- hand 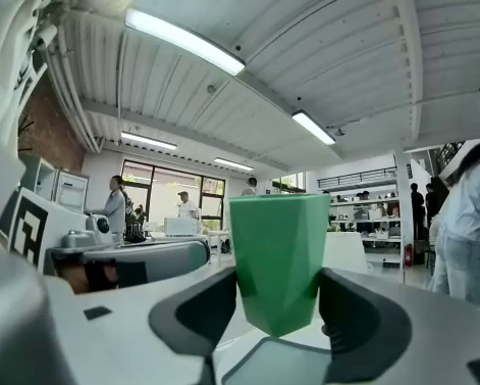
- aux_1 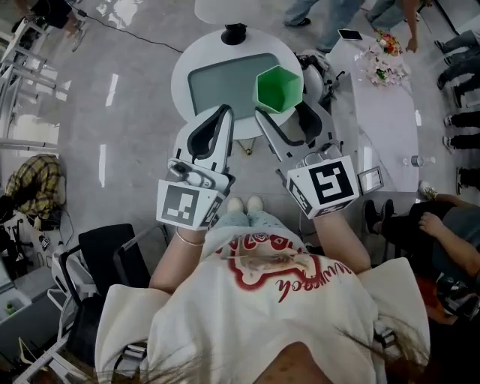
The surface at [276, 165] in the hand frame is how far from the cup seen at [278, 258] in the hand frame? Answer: 4.89 metres
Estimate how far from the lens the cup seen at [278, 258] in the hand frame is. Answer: 0.08 metres
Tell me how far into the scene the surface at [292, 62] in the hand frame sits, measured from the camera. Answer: 1.51 metres
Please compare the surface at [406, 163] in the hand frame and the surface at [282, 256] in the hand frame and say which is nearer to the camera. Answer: the surface at [282, 256] in the hand frame
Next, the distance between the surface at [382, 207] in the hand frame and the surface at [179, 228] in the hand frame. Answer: 4.08 metres
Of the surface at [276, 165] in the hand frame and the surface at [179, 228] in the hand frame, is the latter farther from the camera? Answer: no
